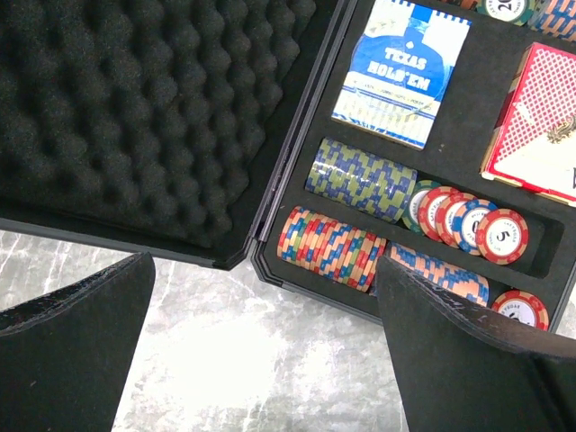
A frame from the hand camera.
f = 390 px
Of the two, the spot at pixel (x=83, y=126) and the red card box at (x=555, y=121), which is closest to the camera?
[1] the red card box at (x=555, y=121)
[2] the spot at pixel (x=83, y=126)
2
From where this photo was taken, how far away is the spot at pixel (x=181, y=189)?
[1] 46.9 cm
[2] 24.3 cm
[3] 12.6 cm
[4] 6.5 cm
2
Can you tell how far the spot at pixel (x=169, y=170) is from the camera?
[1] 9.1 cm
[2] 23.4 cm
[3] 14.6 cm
2
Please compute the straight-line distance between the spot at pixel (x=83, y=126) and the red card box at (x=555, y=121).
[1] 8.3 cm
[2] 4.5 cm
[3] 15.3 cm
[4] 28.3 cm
4
